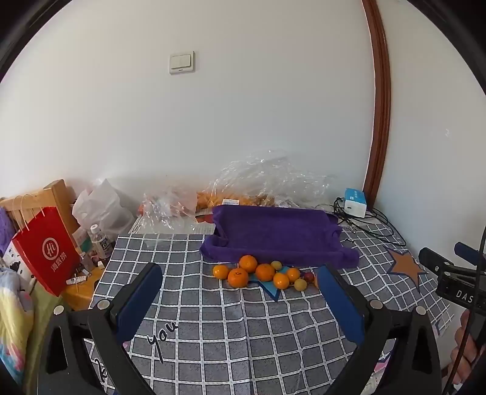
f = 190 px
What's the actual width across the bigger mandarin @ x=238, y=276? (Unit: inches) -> 1.6
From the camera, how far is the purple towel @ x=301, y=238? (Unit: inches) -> 19.4
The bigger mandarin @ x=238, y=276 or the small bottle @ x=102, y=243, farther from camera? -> small bottle
